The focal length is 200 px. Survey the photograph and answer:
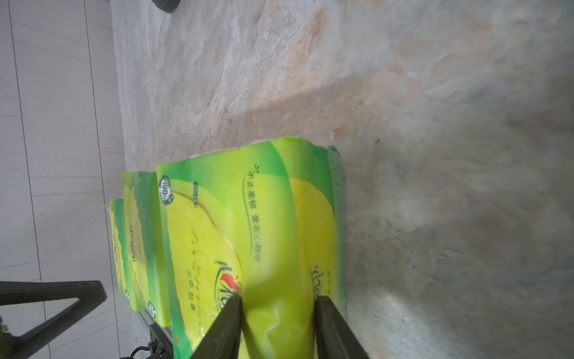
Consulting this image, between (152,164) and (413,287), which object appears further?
(152,164)

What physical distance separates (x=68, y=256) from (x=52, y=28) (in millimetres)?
525

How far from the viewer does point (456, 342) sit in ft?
0.29

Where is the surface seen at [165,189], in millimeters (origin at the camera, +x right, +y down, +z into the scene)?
(-81, 0, 143)

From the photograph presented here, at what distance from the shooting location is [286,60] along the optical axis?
141mm

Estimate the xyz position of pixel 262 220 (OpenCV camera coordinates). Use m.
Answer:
(-0.007, 0.013, 0.088)

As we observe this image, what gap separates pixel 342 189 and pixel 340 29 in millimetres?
84

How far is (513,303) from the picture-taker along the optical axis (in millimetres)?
75

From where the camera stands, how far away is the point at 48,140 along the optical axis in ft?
1.61

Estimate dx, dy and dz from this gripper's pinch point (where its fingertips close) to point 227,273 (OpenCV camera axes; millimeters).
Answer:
(-26, -11, 7)

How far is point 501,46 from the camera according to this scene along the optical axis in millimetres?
73

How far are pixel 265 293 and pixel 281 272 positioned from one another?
11mm

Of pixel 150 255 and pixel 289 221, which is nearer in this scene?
pixel 289 221

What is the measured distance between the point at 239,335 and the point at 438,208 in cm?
10.1

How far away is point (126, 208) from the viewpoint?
0.22 metres

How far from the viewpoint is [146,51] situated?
0.35 m

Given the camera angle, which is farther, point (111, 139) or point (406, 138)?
point (111, 139)

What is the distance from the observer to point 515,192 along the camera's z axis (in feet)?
0.24

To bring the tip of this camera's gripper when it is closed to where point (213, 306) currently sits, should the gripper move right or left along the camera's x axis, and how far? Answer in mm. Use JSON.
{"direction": "left", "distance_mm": 37}

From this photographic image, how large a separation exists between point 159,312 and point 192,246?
10.4 centimetres

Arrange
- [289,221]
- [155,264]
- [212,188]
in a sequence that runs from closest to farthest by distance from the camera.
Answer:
[289,221]
[212,188]
[155,264]

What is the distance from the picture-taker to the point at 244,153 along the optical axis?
0.09m

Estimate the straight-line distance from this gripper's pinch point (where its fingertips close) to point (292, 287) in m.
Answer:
0.02

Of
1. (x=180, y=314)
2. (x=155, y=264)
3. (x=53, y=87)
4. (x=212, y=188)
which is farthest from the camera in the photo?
(x=53, y=87)

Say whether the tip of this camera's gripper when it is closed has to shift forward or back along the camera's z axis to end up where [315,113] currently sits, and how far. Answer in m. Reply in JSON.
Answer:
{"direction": "forward", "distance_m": 0.033}

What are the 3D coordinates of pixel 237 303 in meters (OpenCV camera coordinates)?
(-0.017, 0.045, 0.085)

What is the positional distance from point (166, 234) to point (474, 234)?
0.567ft
